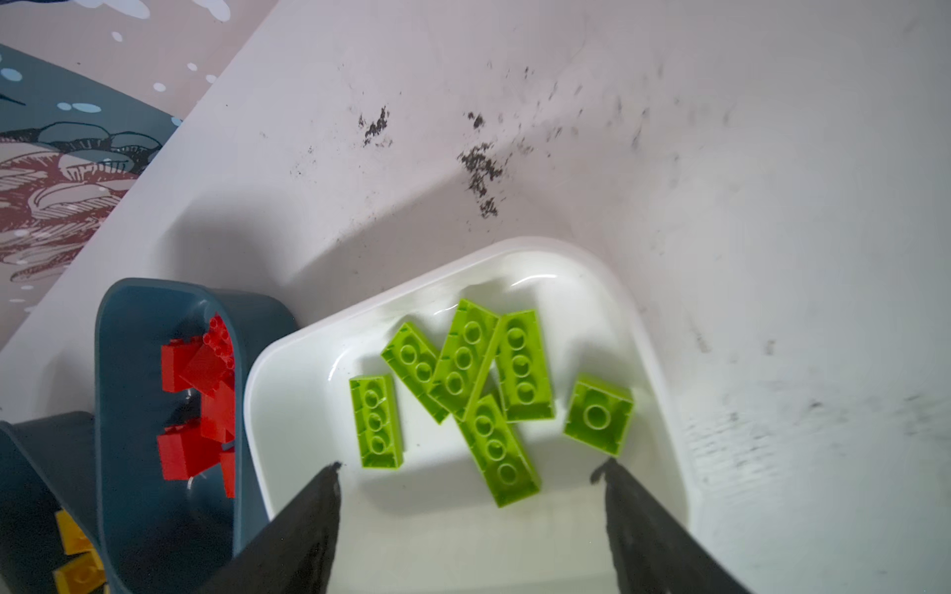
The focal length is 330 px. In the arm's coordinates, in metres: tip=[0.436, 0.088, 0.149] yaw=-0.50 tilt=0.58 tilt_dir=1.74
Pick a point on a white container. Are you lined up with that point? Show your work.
White container: pixel (427, 537)
Going straight down, the gripper lands at: (544, 372)
Offset right in the image: about -0.091 m
Offset up in the image: about -0.130 m
Image right, in the arm's axes = (cos(yaw), sin(yaw)) = (cos(-0.50), sin(-0.50)) = (0.878, -0.479)
Image up, in the arm's axes = (-sin(yaw), cos(yaw)) = (0.479, 0.878)
Move = offset right * image right + offset up * image up = -0.091 * (0.878, -0.479) + (-0.130) * (0.479, 0.878) = (-0.142, -0.071) m
Goal = tip + move = (0.436, 0.088) + (-0.142, -0.071) = (0.294, 0.017) m
Distance to move = sqrt((-0.142)^2 + (-0.071)^2) = 0.159 m
Lined up (within 0.02 m)? 0.159 >= 0.02, so no
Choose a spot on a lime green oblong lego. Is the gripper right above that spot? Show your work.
Lime green oblong lego: pixel (467, 353)
Going straight down, the gripper lands at: (544, 372)
Offset right in the image: about -0.046 m
Offset up in the image: about 0.010 m
Image right, in the arm's axes = (cos(yaw), sin(yaw)) = (cos(-0.50), sin(-0.50)) = (0.878, -0.479)
Image up, in the arm's axes = (-sin(yaw), cos(yaw)) = (0.479, 0.878)
Move = offset right * image right + offset up * image up = -0.046 * (0.878, -0.479) + 0.010 * (0.479, 0.878) = (-0.036, 0.031) m
Goal = tip + move = (0.436, 0.088) + (-0.036, 0.031) = (0.400, 0.119) m
Distance to move = sqrt((-0.036)^2 + 0.031^2) = 0.048 m
Lined up (within 0.02 m)? 0.048 >= 0.02, so no
